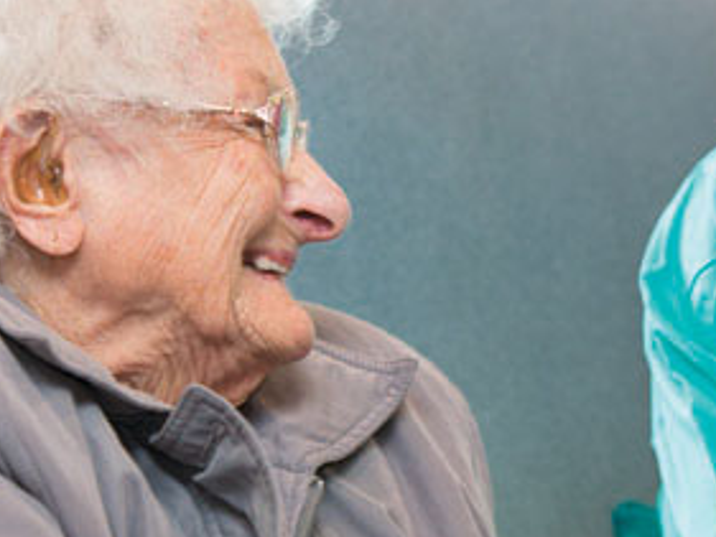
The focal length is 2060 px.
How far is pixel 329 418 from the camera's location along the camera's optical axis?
1.34 meters

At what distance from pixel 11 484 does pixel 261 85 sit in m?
0.34

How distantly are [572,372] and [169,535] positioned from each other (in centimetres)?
71

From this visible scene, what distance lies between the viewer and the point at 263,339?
1.28 metres

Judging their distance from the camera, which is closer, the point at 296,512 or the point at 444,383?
the point at 296,512

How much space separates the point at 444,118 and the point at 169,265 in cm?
61

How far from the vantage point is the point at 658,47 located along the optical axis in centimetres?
195

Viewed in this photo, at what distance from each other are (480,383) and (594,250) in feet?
0.58

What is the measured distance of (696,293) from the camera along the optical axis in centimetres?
146

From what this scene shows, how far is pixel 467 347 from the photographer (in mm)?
1791

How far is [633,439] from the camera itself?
1.86 m

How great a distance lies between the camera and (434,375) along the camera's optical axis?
148 centimetres

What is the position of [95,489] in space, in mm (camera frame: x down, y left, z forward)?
(121, 141, 1146)

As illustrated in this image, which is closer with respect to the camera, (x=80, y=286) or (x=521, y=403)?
(x=80, y=286)

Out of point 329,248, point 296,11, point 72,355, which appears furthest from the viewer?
point 329,248

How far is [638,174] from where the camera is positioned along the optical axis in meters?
1.90

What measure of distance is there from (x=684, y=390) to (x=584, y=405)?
1.27 feet

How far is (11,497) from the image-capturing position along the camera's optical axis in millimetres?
1079

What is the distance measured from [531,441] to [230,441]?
2.02 ft

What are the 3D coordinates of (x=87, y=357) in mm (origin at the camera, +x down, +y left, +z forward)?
(51, 151, 1196)

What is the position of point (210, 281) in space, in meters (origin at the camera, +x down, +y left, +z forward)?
(0.01, 0.09, 1.26)

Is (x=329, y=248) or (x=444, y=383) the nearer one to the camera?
(x=444, y=383)

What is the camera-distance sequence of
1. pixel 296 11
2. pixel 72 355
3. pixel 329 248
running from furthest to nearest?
1. pixel 329 248
2. pixel 296 11
3. pixel 72 355
